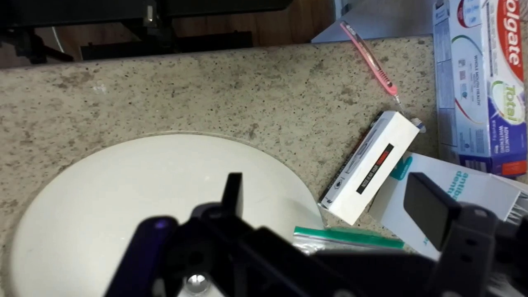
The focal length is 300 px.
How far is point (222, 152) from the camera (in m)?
0.410
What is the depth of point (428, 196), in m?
0.139
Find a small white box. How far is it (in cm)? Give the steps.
Position in the image: (369, 169)
Edges: (334, 215), (404, 117)
Apparent size = sqrt((404 - 334)^2 + (215 - 117)^2) = 120 px
True size ≈ 16.0 cm
Depth = focal length * true size / apparent size = 300 * 16.0 / 120 = 40.0 cm
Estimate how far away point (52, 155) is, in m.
0.371
